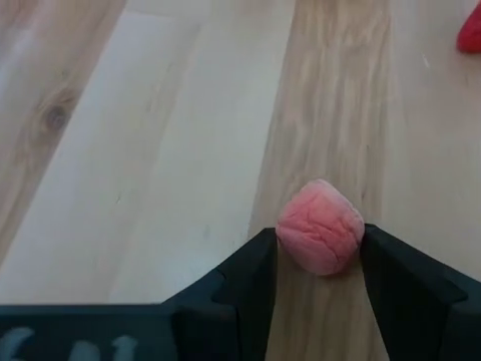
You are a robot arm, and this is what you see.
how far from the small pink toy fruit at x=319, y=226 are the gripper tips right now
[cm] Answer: 1.0 centimetres.
